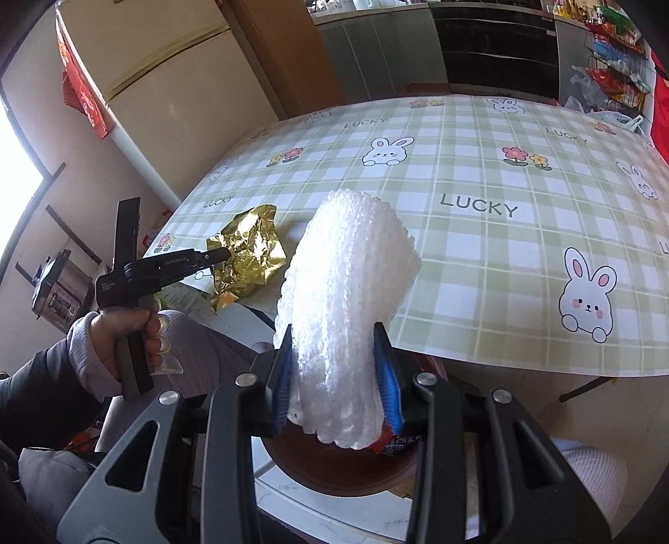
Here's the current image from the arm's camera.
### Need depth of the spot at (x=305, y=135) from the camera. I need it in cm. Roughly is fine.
53

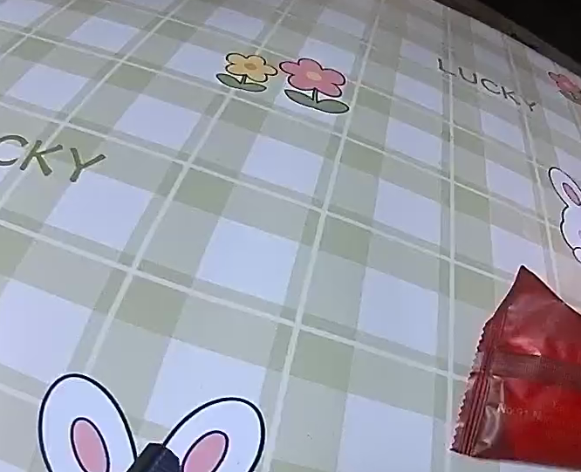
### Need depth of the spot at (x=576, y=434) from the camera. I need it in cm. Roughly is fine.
18

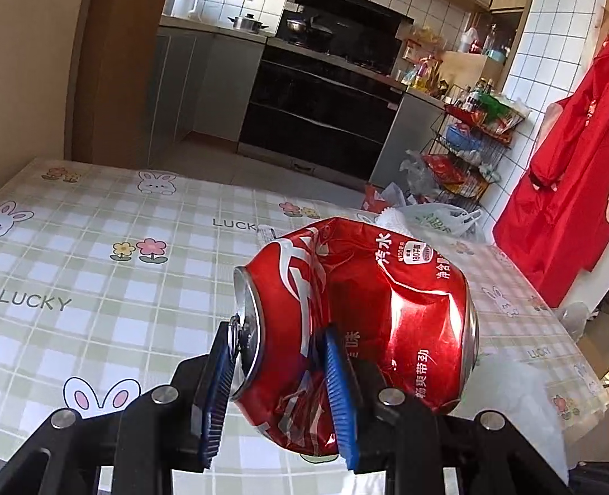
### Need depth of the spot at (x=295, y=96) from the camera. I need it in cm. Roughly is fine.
200

